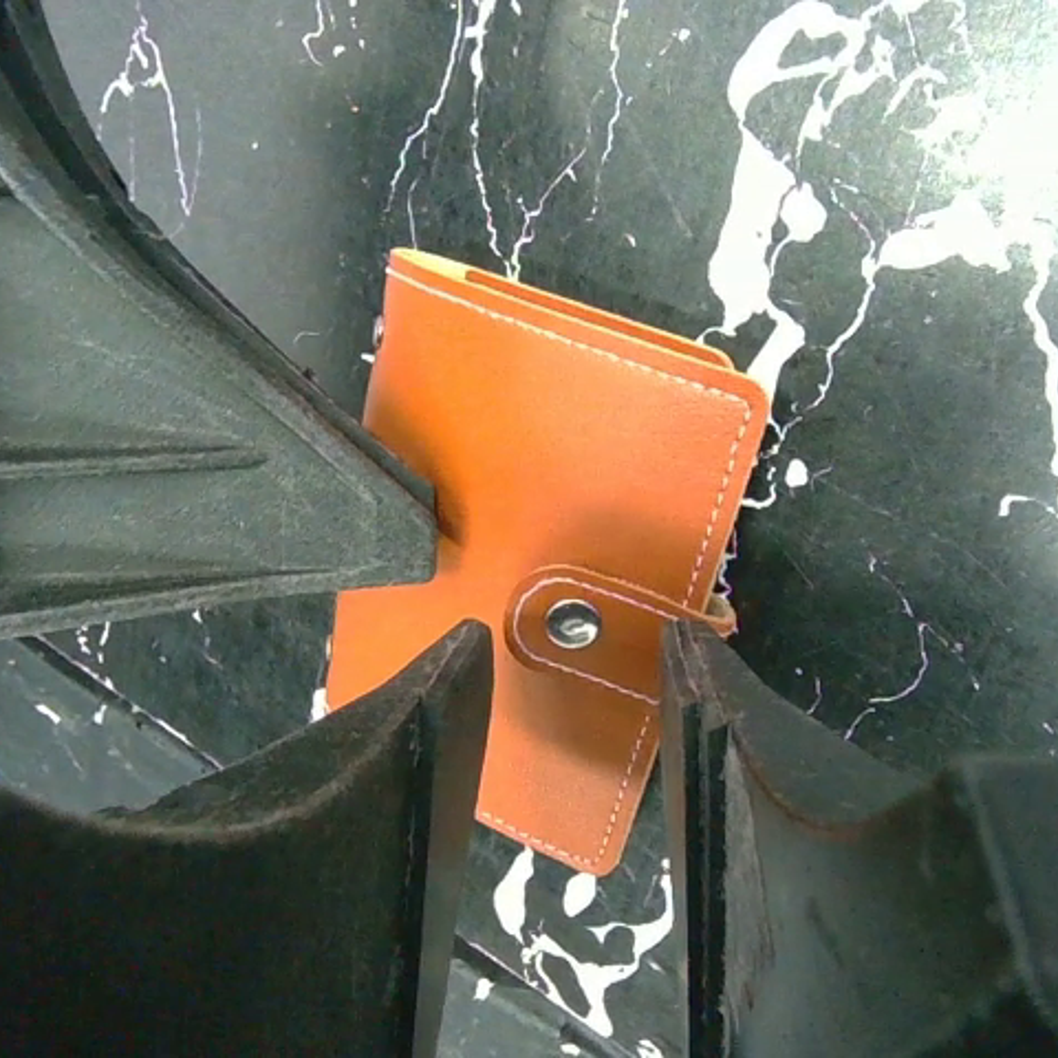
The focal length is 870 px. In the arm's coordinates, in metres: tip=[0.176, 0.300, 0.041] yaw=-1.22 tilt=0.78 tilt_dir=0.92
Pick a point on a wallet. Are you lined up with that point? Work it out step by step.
Wallet: at (583, 439)
Spot straight below the gripper: (595, 621)
Offset right in the picture ≈ -0.003 m
Offset up in the picture ≈ 0.032 m
Picture right, in the arm's axes = (cos(yaw), sin(yaw)) = (cos(-1.22), sin(-1.22)) = (0.344, -0.939)
Picture up, in the arm's axes = (-sin(yaw), cos(yaw)) = (0.939, 0.344)
Move = offset right × picture right + offset up × picture up = -0.003 × (0.344, -0.939) + 0.032 × (0.939, 0.344) = (0.029, 0.014) m
Target = tip + move = (0.176, 0.300) + (0.029, 0.014) = (0.205, 0.314) m
Distance to move = √(0.029² + 0.014²) = 0.032 m
Lined up (within 0.02 m)? 0.032 ≥ 0.02, so no
